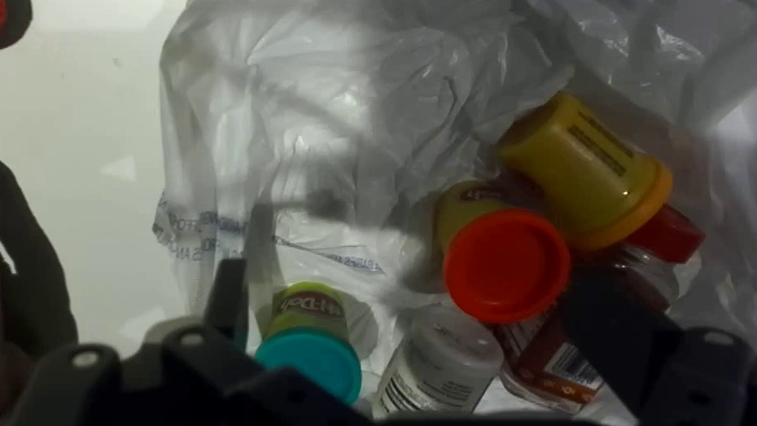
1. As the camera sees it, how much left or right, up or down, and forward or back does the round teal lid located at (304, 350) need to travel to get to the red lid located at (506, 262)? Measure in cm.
right 8.3 / up 4.2 / back 2.3
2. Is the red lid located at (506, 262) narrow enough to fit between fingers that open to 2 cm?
No
